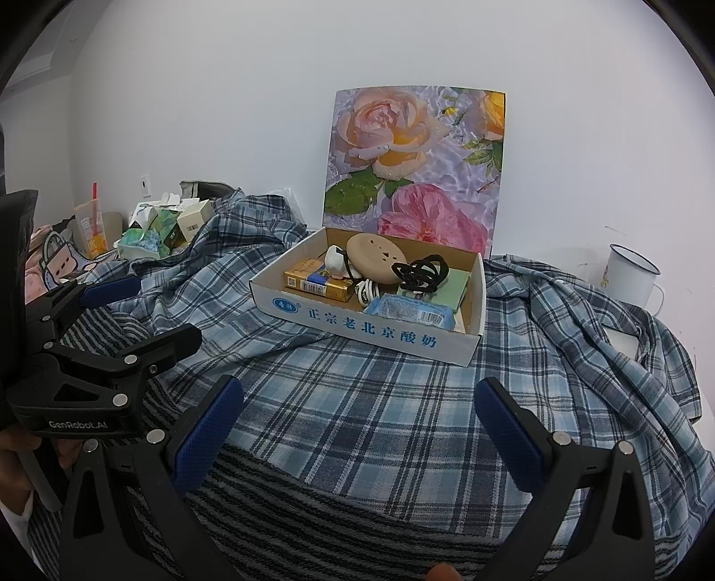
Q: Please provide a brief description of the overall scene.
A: The photo shows an indoor scene in which a shallow box of assorted small items rests on blue plaid fabric, with a floral picture standing behind it against a pale wall. Black gripper parts with dark blue pads appear in the foreground, while a white mug stands to the right and various other items are gathered to the left.
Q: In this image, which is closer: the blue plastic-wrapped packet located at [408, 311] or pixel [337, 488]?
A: pixel [337, 488]
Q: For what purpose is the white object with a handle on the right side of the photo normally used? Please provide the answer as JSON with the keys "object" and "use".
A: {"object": "mug", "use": "holding beverages for drinking"}
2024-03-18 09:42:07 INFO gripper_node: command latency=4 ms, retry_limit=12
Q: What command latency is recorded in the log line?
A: 4 ms
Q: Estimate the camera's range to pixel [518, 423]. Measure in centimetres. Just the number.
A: 6.8
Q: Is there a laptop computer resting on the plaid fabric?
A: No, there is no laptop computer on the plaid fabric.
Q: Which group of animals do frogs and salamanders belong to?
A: Frogs and salamanders belong to the amphibians.
